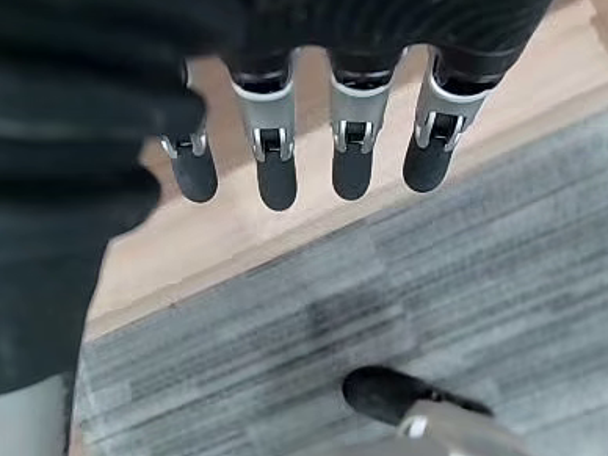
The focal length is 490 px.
Of the spot at [325, 309] and the spot at [474, 82], which has the smaller depth? Reply in plain English.
=> The spot at [474, 82] sits closer.
Of the spot at [144, 204] and the spot at [284, 257], which has the smaller depth? Reply in plain English.
=> The spot at [144, 204] sits closer.
Of the spot at [30, 397] and the spot at [506, 325], which has the smaller depth? Reply in plain English.
=> The spot at [30, 397] sits closer.
What is the depth value of the spot at [231, 296], in millimeters? Reply in plain English.
=> Its depth is about 691 millimetres.
Give me the direct distance from the spot at [30, 397] to the spot at [325, 309]. In millimeters, please. Reply in plain English.
=> roughly 612 millimetres
